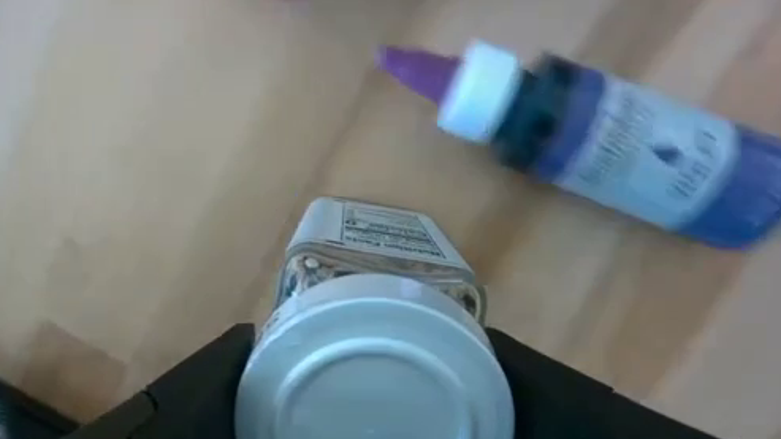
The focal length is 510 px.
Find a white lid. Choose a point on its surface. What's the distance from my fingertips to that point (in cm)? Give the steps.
Where the fingertips would meet: pixel (362, 348), depth ≈ 11.0 cm
White lid: pixel (376, 411), depth ≈ 7.7 cm
Ahead = object depth - fingertip depth = 7.7 - 11.0 = -3.3 cm
Right of the fingertips ≈ -0.1 cm
Down from the fingertips ≈ 0.4 cm
Total distance = √(ahead² + right² + down²) = √((-3.3)² + (-0.1)² + 0.4²) = 3.3 cm
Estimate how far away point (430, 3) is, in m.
0.152
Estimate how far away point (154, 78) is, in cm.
16.1
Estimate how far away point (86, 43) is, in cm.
16.2
